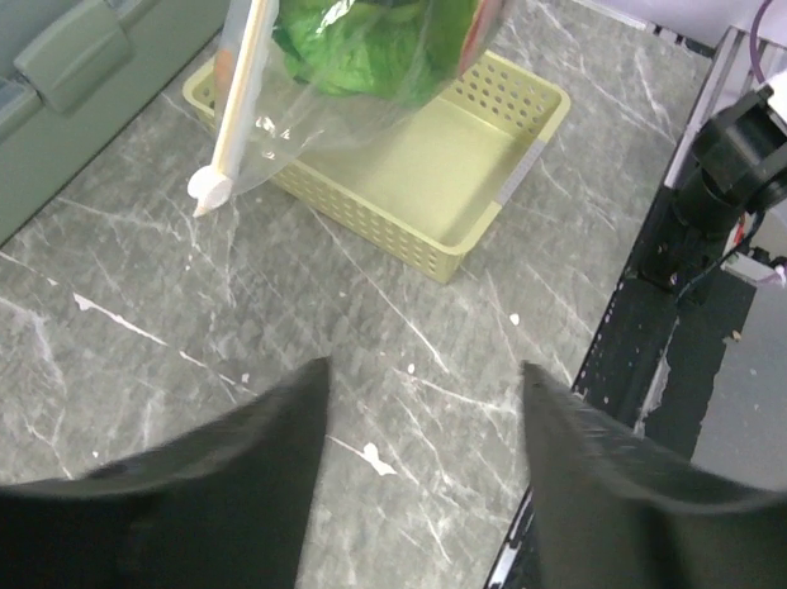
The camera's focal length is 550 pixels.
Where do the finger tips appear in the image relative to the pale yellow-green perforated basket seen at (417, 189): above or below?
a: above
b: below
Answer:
b
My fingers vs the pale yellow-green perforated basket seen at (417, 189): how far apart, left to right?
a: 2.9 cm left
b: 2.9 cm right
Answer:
a
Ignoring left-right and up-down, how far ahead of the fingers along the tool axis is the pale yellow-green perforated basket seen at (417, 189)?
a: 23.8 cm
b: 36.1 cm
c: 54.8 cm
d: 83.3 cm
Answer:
b
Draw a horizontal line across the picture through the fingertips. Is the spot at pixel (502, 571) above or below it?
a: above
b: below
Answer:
b
